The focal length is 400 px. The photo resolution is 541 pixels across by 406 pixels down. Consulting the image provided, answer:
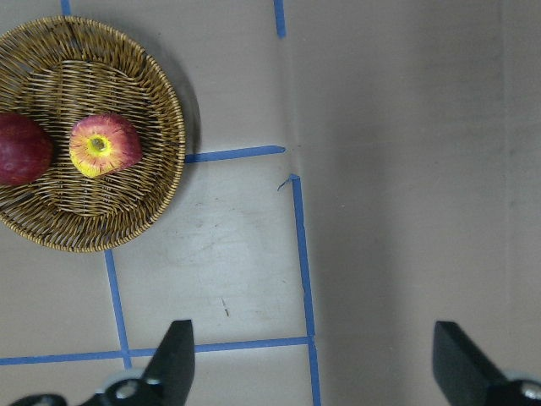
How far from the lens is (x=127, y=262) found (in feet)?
1.573

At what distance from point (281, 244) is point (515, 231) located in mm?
269

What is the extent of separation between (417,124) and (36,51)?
16.55 inches

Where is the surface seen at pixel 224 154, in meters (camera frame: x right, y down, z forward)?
(-0.061, -0.055, 0.451)

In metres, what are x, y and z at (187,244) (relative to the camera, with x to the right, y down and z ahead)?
(-0.108, 0.049, 0.472)

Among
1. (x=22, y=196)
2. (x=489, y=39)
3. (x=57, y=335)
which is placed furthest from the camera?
(x=57, y=335)

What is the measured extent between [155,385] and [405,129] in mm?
397

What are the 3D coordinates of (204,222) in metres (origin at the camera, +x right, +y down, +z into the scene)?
(-0.087, 0.023, 0.466)

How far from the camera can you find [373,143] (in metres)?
0.441

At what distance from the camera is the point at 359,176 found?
44.8cm

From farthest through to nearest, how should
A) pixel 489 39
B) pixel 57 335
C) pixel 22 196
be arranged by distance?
pixel 57 335 → pixel 22 196 → pixel 489 39

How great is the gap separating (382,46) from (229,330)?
0.373m

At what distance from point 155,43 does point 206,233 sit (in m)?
0.219

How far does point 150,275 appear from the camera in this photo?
481 mm

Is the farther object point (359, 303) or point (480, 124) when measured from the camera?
point (359, 303)

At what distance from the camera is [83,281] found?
487mm

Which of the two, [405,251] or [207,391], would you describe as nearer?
[405,251]

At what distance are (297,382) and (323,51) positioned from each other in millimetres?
397

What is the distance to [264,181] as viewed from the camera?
454mm

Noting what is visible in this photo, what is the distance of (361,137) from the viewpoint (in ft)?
1.445

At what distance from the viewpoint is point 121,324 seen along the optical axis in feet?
1.622

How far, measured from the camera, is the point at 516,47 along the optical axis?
0.415m

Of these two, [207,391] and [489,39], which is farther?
[207,391]
